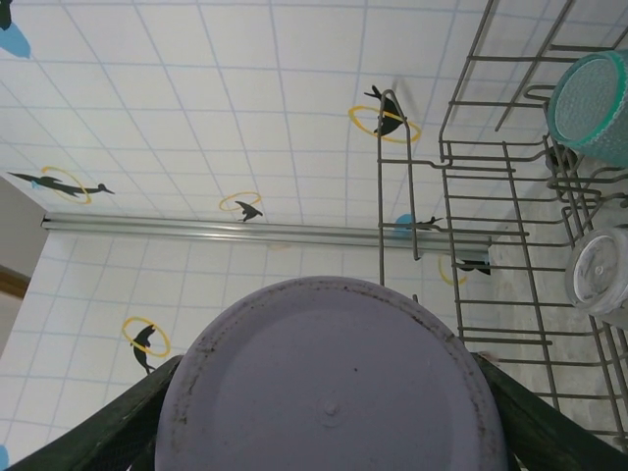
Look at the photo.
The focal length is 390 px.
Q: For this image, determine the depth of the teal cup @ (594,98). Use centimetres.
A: 22.0 cm
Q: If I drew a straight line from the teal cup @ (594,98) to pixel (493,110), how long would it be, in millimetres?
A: 269 mm
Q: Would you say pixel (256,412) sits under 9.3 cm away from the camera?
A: yes
